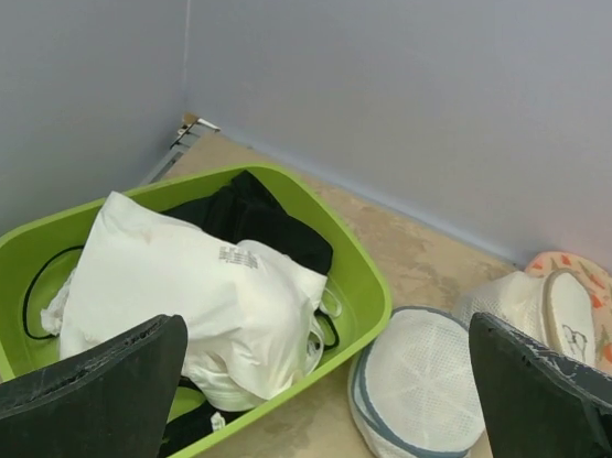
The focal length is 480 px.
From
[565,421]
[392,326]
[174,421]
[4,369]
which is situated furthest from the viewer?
[392,326]

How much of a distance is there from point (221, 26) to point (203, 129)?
0.17 m

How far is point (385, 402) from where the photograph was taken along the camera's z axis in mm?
483

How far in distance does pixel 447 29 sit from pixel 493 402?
0.52m

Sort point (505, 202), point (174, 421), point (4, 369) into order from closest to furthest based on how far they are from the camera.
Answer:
point (4, 369)
point (174, 421)
point (505, 202)

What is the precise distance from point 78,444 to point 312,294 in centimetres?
44.2

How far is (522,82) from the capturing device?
550mm

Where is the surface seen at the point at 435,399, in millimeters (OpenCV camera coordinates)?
(140, 185, 498)

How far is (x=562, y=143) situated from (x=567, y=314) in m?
0.22

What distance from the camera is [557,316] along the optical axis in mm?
498

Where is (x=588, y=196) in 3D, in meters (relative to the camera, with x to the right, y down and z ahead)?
(0.387, -0.045, 0.618)

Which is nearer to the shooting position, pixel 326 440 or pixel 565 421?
pixel 565 421

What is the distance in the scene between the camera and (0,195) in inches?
17.90

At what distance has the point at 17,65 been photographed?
1.347 feet

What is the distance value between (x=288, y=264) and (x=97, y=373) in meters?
0.43

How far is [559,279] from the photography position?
535mm

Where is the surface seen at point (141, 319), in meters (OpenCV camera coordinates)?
(-0.139, 0.078, 0.416)

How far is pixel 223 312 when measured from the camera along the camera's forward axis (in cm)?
42.3

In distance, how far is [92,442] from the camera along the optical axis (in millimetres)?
96

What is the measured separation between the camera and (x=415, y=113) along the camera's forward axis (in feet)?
2.07

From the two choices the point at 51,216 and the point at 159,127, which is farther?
the point at 159,127

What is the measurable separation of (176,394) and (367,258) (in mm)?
247
